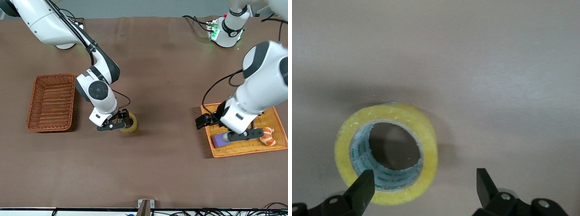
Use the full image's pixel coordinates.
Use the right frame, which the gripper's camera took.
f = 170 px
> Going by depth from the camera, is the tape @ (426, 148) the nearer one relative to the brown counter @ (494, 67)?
Yes
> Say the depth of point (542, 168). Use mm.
About 229 mm
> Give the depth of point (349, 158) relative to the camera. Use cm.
About 18.9 cm
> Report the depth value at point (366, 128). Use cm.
About 20.6 cm
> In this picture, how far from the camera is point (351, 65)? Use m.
About 0.216 m
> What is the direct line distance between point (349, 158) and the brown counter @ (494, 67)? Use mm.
About 199 mm
